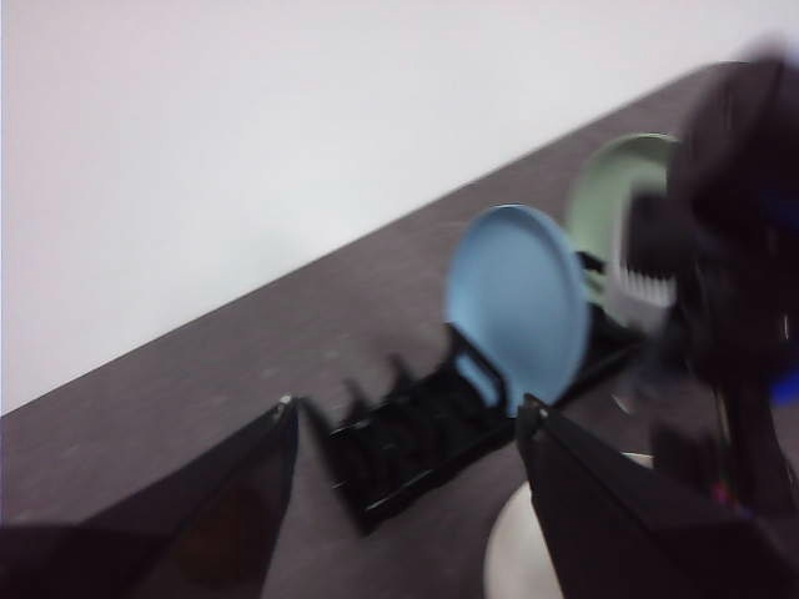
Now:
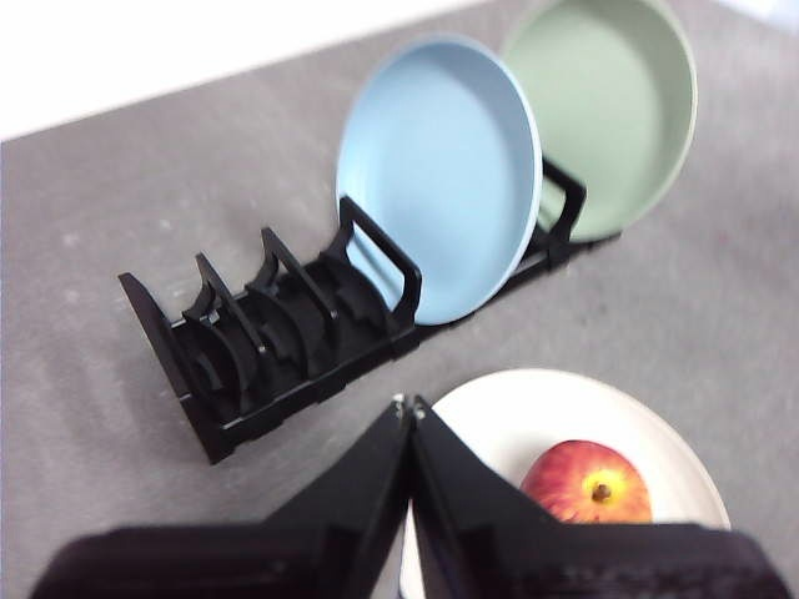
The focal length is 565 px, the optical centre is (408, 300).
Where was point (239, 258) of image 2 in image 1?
[381, 375]
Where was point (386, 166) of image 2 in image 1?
[481, 295]
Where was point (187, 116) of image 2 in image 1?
[345, 268]
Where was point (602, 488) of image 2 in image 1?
hidden
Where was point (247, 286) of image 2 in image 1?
[386, 397]
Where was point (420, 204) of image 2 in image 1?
[507, 322]
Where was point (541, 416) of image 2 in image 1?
hidden
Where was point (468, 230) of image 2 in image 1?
[543, 341]
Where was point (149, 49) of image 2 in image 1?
[316, 225]
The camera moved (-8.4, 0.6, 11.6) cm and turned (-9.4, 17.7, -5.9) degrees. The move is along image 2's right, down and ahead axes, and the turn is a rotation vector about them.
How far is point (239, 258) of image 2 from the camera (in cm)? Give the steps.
In image 1: (381, 375)
Lens distortion: small
With the camera's turn undone = (381, 375) rotated by (9.4, -17.7, 5.9) degrees = (195, 270)
Parallax in x = 195 - 239 = -44 px
Pixels from centre = 195 - 408 = -213 px
Depth = (focal length × move right - pixels from centre × move ahead) / parallax = (565 × (-8.4) - (-213) × 11.6) / (-44) = (-4746 - (-2470.8)) / (-44) = -2275.2 / (-44) = 51.7 cm
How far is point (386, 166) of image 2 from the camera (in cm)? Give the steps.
In image 1: (481, 295)
Lens distortion: small
With the camera's turn undone = (481, 295) rotated by (9.4, -17.7, 5.9) degrees = (310, 199)
Parallax in x = 310 - 386 = -76 px
Pixels from centre = 310 - 408 = -98 px
Depth = (focal length × move right - pixels from centre × move ahead) / parallax = (565 × (-8.4) - (-98) × 11.6) / (-76) = (-4746 - (-1136.8)) / (-76) = -3609.2 / (-76) = 47.5 cm
